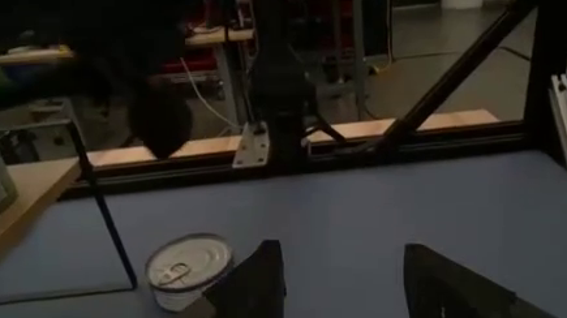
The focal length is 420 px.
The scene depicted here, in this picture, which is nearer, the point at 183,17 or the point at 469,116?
the point at 183,17

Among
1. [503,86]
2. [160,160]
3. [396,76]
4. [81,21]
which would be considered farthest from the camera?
[396,76]

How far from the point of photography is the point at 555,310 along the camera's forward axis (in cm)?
32.6

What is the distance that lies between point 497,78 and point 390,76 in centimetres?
91.6

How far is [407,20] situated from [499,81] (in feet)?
7.382

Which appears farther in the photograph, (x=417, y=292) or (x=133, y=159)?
(x=133, y=159)

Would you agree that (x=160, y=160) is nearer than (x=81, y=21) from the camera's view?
No

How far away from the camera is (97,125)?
3.552 meters

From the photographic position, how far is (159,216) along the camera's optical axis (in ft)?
1.824

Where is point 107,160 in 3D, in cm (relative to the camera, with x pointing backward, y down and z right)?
(-73.4, 0.5, -29.5)

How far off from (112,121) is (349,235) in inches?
135.28

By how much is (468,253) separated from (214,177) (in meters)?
0.369

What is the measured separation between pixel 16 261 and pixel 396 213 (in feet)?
1.483

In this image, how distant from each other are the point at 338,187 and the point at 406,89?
3.048 m

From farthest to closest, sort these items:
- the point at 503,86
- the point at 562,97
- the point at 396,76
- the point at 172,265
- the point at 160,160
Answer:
the point at 396,76, the point at 503,86, the point at 160,160, the point at 562,97, the point at 172,265

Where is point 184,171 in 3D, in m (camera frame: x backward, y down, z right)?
(-0.645, 0.020, -0.147)

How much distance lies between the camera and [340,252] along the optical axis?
1.435ft

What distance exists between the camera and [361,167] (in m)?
0.610

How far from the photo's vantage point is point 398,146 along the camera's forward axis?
0.613m

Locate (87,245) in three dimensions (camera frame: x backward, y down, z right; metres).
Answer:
(-0.516, 0.105, -0.234)

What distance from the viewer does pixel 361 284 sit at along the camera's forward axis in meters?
0.389

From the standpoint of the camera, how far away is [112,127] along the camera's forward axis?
11.405ft

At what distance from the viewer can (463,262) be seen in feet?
1.297
